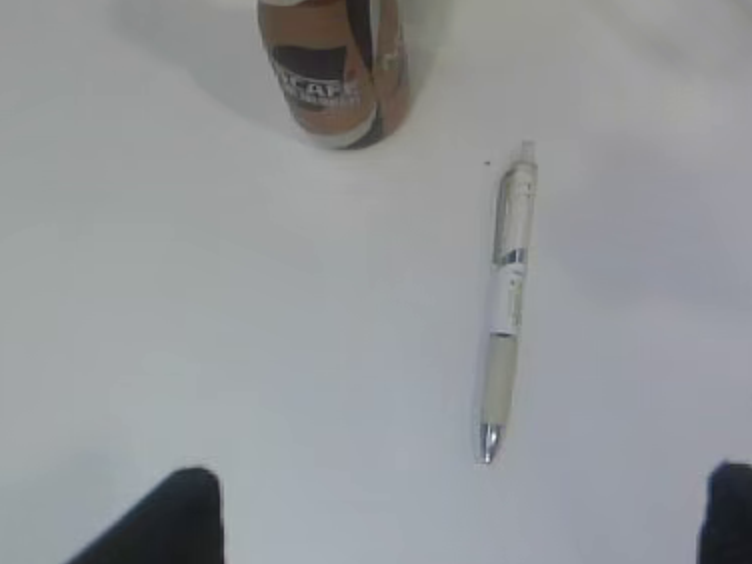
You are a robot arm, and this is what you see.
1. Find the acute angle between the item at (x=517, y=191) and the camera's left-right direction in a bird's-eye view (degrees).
82
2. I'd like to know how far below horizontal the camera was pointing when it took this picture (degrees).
70
